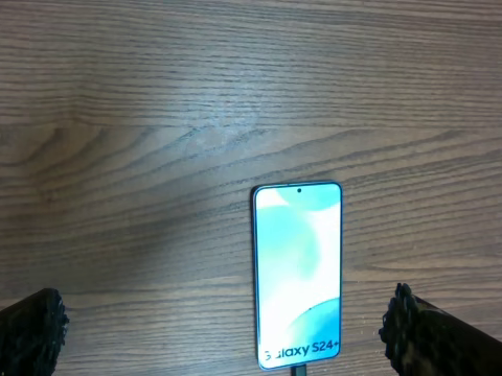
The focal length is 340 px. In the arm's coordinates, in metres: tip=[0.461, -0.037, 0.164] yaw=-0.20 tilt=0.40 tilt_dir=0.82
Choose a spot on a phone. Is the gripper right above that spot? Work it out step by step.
Phone: pixel (296, 208)
Going straight down, the gripper lands at: (181, 207)
Gap right in the image ≈ 0.090 m
Gap up in the image ≈ -0.001 m
Image right, in the arm's axes = (cos(yaw), sin(yaw)) = (cos(-0.20), sin(-0.20)) = (0.980, -0.199)
Image up, in the arm's axes = (-sin(yaw), cos(yaw)) = (0.199, 0.980)
Move = gap right × image right + gap up × image up = 0.090 × (0.980, -0.199) + (-0.001) × (0.199, 0.980) = (0.088, -0.019) m
New position = tip + move = (0.461, -0.037) + (0.088, -0.019) = (0.549, -0.056) m
Length of the move = √(0.088² + (-0.019)²) = 0.090 m
Lined up (within 0.02 m)? 0.090 ≥ 0.02, so no
